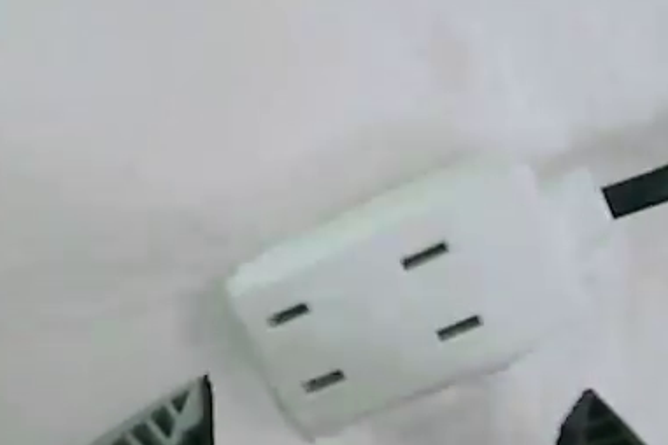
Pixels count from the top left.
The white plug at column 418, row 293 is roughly 3.2 centimetres across.
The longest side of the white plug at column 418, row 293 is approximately 6.2 centimetres.
